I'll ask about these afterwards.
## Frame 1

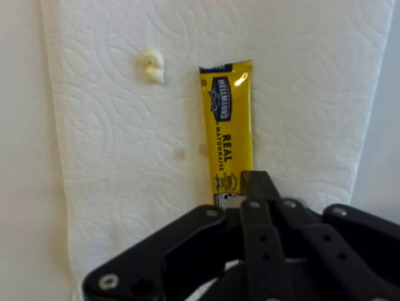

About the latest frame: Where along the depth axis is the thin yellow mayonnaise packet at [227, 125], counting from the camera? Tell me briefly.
0.177 metres from the camera.
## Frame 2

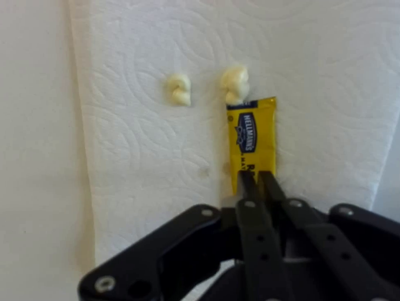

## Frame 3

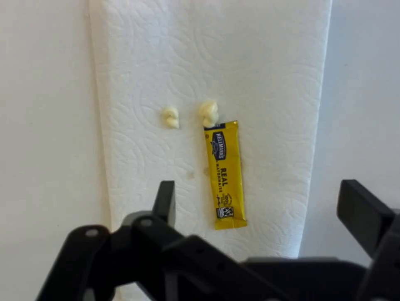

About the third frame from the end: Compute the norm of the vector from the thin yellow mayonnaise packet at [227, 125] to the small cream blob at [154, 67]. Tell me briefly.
Around 0.052 metres.
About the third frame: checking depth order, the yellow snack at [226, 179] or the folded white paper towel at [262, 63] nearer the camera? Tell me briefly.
Should be the folded white paper towel.
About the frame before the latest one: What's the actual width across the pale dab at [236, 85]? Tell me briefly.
Approximately 0.016 metres.
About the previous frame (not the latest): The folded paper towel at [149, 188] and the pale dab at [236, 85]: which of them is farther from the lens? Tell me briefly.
the folded paper towel
